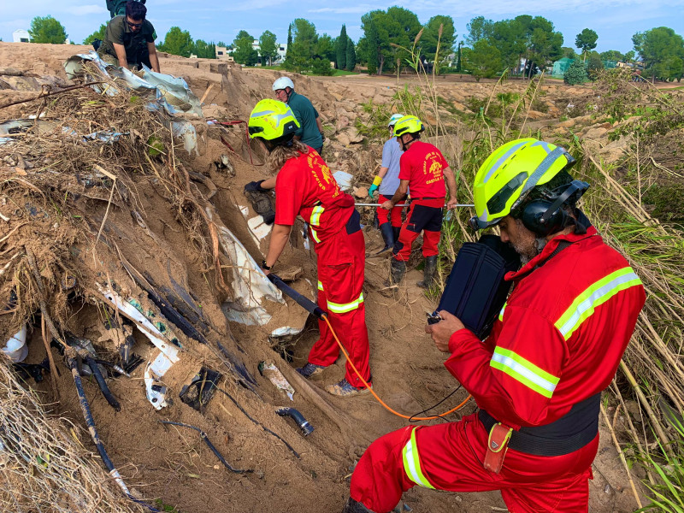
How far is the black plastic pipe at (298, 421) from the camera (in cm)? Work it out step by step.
Edge pixels: (278, 407), (311, 432)
Real size ≈ 28.6 cm
Size in the image = √((311 − 278)² + (432 − 407)²) = 41 px
Focal length ≈ 460 px
Distance = focal length × real size / size in the image = 460 × 28.6 / 41 = 320.9 cm
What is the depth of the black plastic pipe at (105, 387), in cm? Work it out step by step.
Edge pixels: (87, 356), (117, 410)
Real size ≈ 33.5 cm
Size in the image = √((117 − 87)² + (410 − 356)²) = 62 px
Distance = focal length × real size / size in the image = 460 × 33.5 / 62 = 248.5 cm
